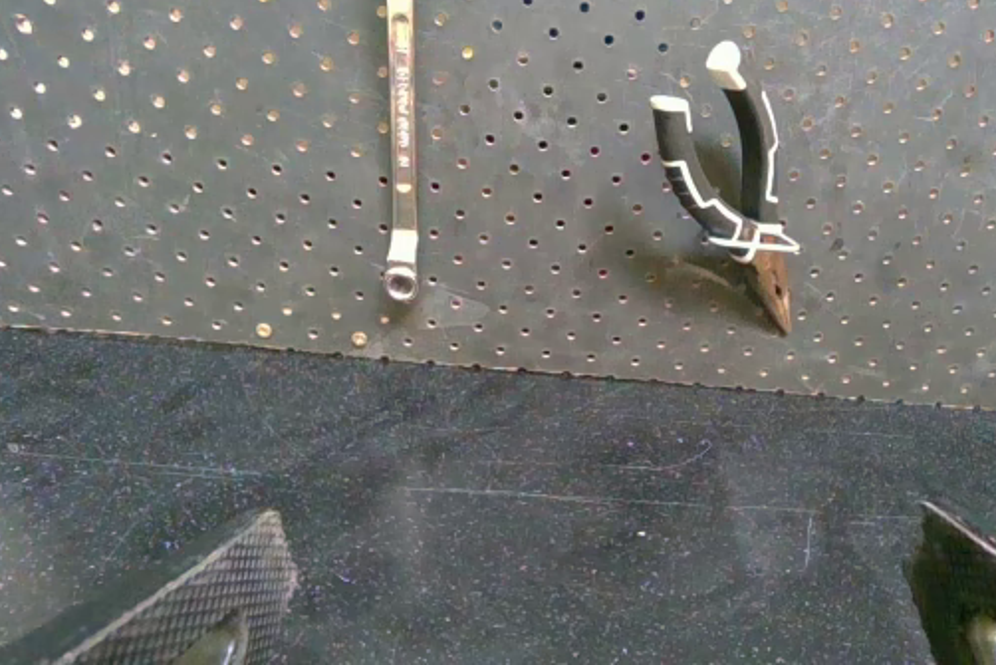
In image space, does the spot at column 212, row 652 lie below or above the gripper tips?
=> below
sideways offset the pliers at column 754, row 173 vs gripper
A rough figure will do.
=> right by 66 millimeters
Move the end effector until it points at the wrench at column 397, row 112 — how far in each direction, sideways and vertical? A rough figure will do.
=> left by 103 millimeters, up by 22 millimeters
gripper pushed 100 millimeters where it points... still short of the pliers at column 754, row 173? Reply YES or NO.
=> YES
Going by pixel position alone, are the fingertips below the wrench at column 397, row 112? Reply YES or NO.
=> YES
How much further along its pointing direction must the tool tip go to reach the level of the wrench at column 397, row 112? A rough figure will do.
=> 235 millimeters
